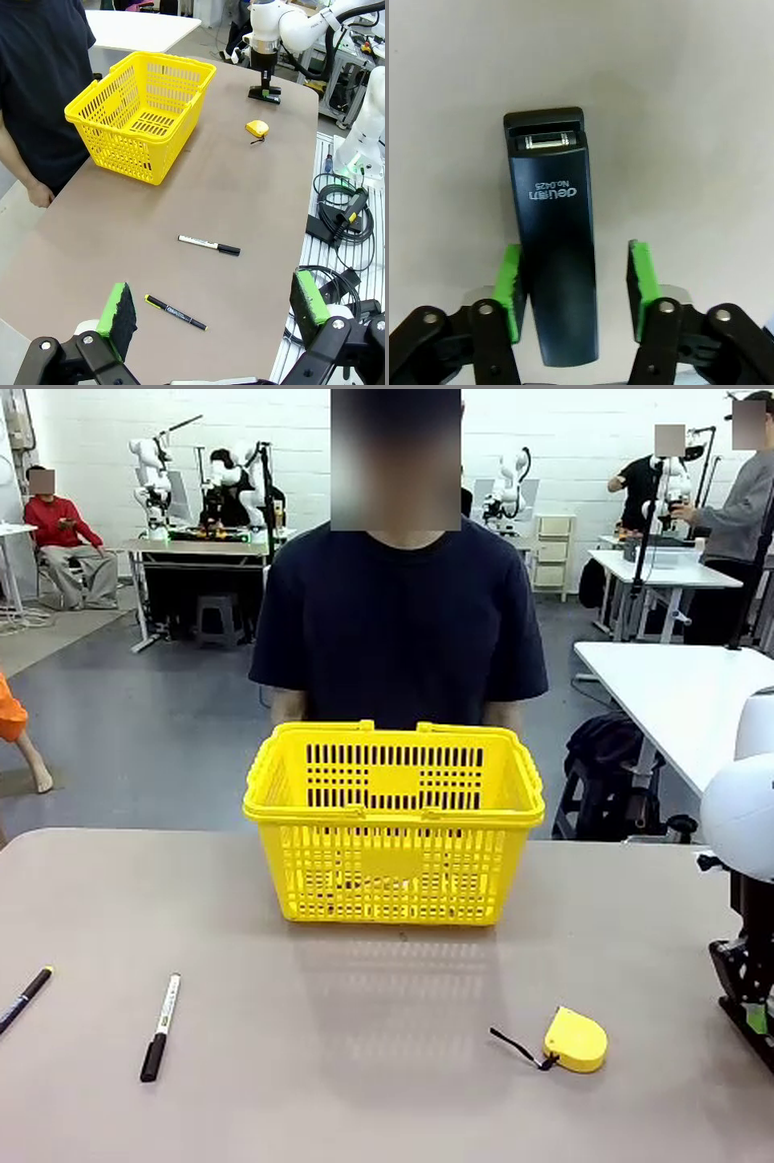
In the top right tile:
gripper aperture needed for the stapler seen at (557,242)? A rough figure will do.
about 3 centimeters
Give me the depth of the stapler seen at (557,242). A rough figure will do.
about 13 centimeters
